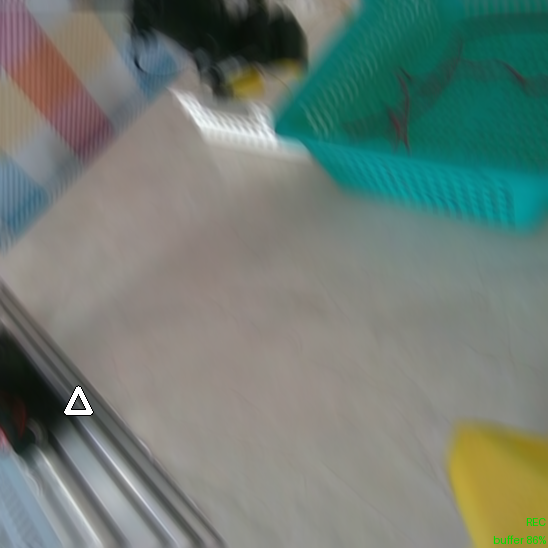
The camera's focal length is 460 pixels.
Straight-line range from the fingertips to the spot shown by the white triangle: 17 inches.
